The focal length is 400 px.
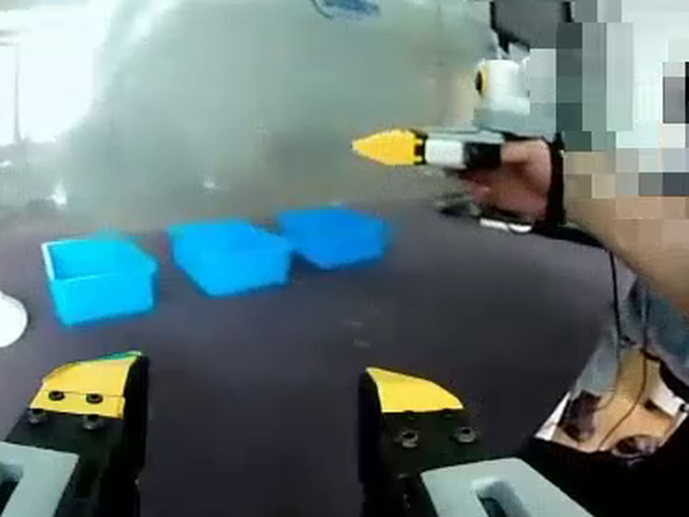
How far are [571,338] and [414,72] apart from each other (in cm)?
90.2

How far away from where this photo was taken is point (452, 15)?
109.0 centimetres

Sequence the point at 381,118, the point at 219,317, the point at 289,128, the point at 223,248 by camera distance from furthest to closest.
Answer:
the point at 381,118 > the point at 289,128 > the point at 223,248 > the point at 219,317

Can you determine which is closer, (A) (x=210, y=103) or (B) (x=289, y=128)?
(A) (x=210, y=103)

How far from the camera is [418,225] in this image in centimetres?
87.8

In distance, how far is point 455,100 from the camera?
3.887 feet

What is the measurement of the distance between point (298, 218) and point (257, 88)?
31.4 centimetres

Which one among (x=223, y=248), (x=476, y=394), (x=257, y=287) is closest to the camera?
(x=476, y=394)

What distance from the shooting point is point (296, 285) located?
53.6 cm

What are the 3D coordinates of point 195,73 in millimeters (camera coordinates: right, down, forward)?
(-285, -363, 679)

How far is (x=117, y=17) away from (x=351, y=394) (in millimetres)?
733

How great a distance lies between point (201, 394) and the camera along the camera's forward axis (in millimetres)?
294

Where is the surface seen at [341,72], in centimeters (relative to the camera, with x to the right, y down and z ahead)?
(0.7, -44.7, 88.9)

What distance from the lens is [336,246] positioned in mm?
574

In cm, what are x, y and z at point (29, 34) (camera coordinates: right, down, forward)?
(-54.8, -39.1, 45.2)

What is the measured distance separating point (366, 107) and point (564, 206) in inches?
28.45

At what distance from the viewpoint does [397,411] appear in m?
0.094

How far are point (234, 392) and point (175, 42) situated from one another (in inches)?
26.20

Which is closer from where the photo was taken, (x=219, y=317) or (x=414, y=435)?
(x=414, y=435)

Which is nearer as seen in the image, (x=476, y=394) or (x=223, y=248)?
(x=476, y=394)

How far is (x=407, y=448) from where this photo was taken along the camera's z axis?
8.0 centimetres

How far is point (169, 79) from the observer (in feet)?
2.134

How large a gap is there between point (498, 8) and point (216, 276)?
0.782 metres
